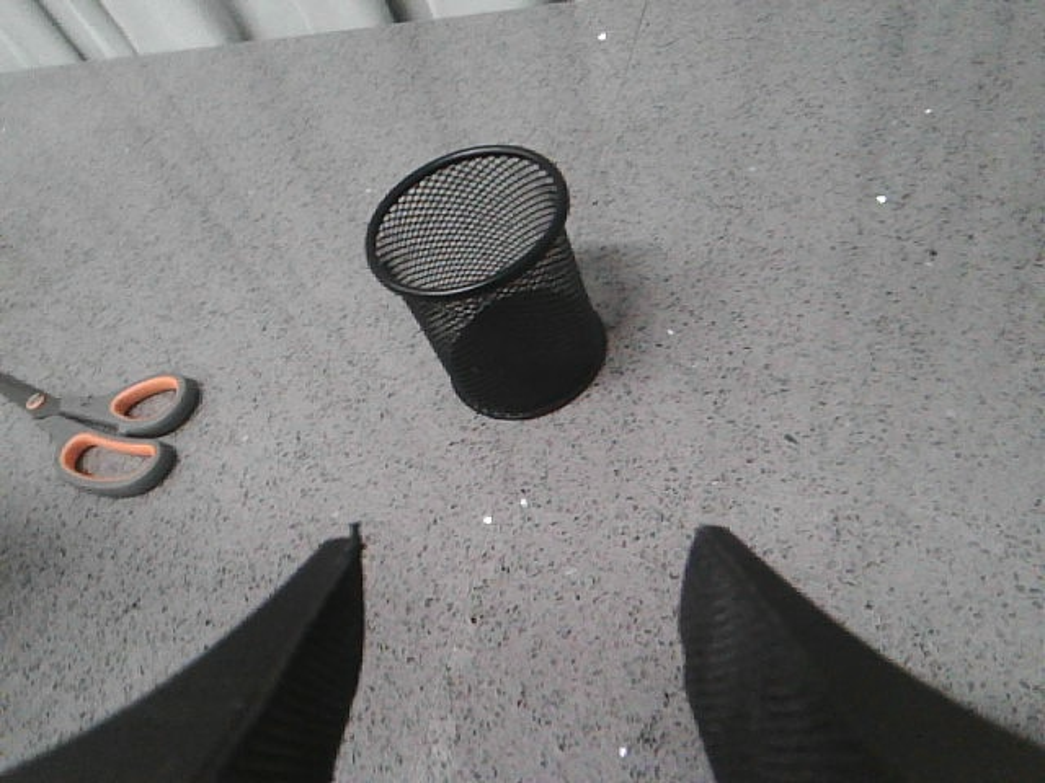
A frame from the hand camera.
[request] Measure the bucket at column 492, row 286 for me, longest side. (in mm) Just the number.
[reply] 125
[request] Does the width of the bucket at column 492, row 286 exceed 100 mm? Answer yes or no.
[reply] no
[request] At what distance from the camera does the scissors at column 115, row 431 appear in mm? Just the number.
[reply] 455
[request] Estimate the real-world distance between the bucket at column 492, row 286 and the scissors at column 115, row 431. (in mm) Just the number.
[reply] 274
